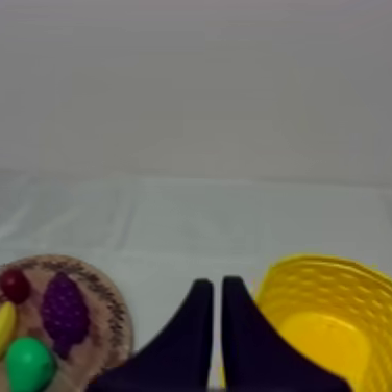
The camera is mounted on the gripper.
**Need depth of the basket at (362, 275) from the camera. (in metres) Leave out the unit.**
0.447

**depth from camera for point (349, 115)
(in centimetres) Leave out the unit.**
62.2

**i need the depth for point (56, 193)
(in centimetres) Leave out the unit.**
73.8

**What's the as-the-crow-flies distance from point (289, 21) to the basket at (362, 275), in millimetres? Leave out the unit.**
374

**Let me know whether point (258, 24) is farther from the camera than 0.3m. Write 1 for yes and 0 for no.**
1

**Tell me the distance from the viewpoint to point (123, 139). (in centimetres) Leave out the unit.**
71.6

